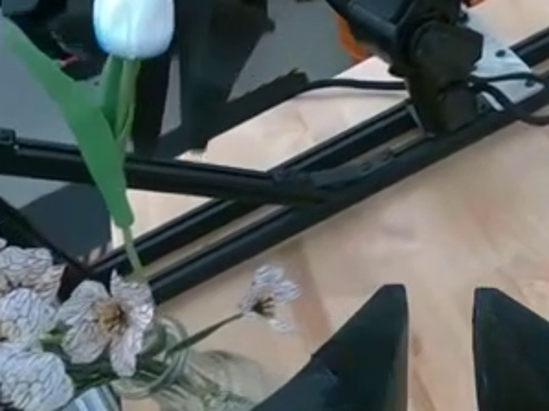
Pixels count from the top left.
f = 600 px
Find the real distance, not the image one, between point (485,232) and point (377,255). (in centimeters) A rough figure will do. Just the number. Answer: 9
Find the depth of point (377,255). (in centimeters) A rough figure will do. Just the number. Answer: 48
Does point (347,98) appear closer to the camera than point (281,248) in this picture? Yes or no? Answer: no
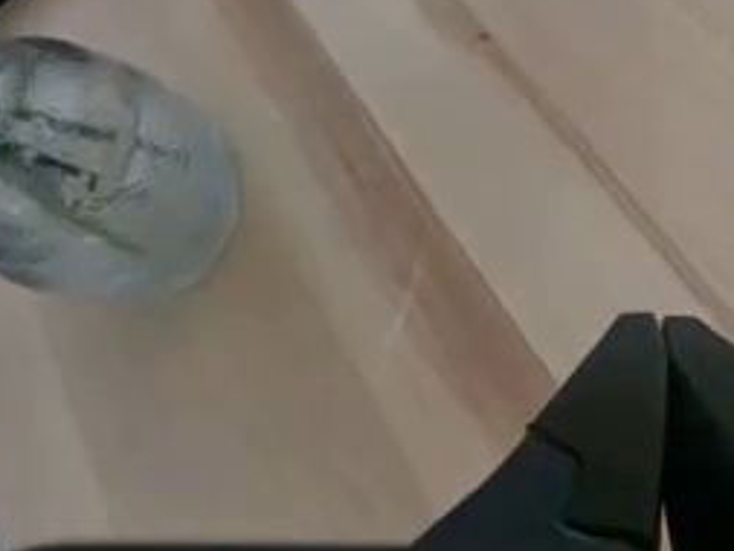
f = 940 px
Find the real distance, not the image one, between point (169,129) and point (242,73). (in centimeters) A rough figure will do. Just the number. Answer: 5
Find the depth of point (85,488). (in centimeters) A rough figure will do. Just the number. Answer: 33
Does point (248,59) appear closer to the camera than point (494,227) in this picture? Yes or no? Answer: no
